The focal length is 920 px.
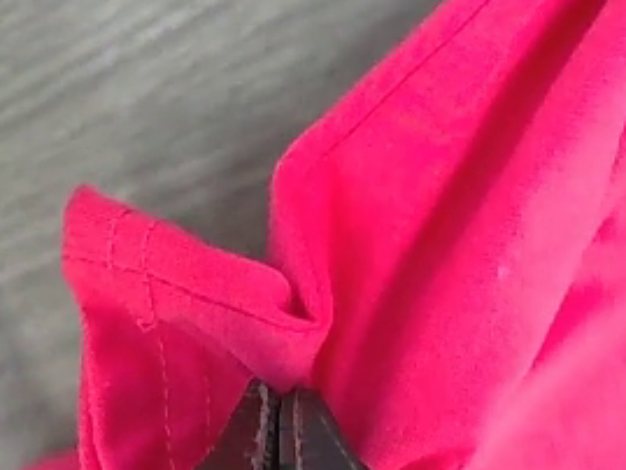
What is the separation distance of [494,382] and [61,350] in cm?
8.5

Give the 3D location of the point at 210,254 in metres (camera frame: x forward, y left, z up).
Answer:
(0.160, 0.018, -0.004)

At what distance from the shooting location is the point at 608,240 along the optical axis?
16.4 centimetres

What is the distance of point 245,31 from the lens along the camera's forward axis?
166 mm

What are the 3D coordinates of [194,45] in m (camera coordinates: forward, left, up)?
(0.168, 0.021, 0.034)

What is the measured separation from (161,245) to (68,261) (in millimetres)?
19

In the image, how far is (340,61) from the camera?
16.6 cm

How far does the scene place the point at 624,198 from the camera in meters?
0.16

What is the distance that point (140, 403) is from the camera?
6.57 inches

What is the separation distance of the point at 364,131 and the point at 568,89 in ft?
0.12

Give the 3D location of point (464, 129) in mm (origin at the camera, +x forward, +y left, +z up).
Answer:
(162, -27, 18)

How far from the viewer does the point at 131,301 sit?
0.16 m

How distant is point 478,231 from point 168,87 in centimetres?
6.2

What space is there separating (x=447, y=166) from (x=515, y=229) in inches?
0.69

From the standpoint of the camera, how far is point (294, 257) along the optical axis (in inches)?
6.37

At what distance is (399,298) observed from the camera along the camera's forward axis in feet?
0.54

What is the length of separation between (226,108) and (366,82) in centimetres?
2.6

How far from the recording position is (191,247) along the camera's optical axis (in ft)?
0.53
